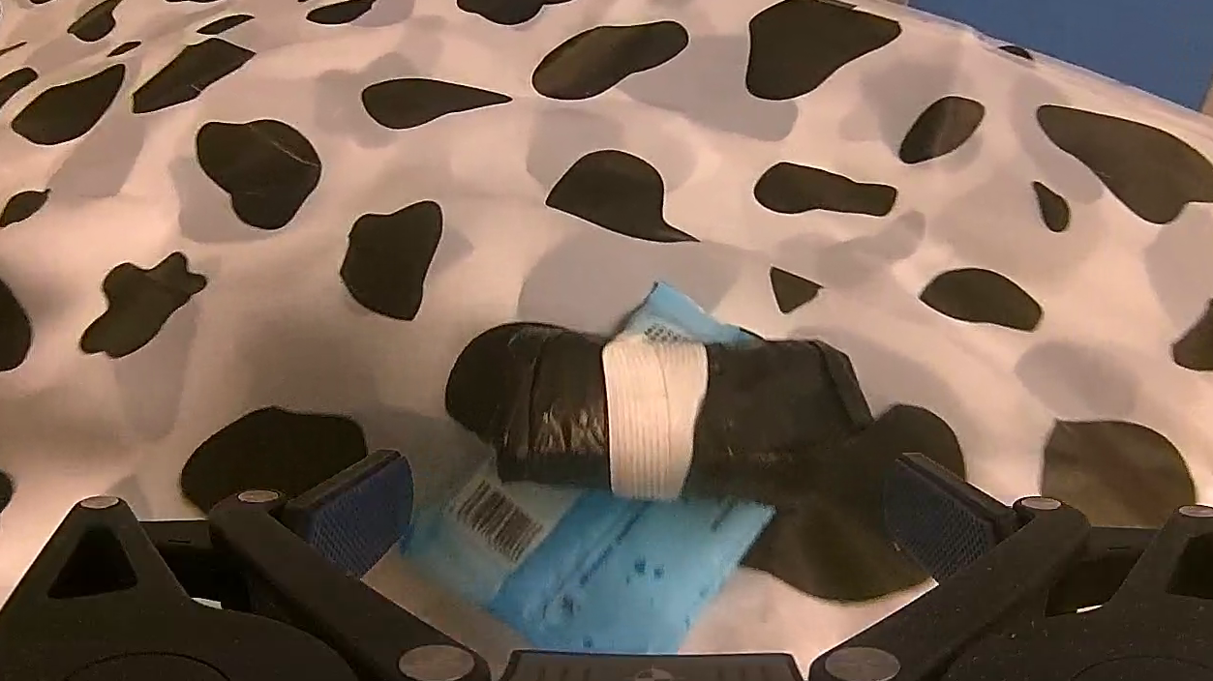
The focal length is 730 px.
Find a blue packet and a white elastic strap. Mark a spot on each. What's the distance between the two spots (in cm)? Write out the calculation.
Blue packet: at (578, 569), depth ~ 18.2 cm
White elastic strap: at (653, 381), depth ~ 17.9 cm
Offset across the image ~ 5.5 cm
Depth offset = 18.2 - 17.9 = 0.3 cm
Total distance = sqrt(offset across the image**2 + depth offset**2) = sqrt(5.5**2 + 0.3**2) = 5.5 cm
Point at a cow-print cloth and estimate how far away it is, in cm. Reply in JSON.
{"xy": [234, 145], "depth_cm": 29.4}
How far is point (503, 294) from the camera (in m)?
0.257
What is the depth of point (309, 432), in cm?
21.0
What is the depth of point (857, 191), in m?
0.313
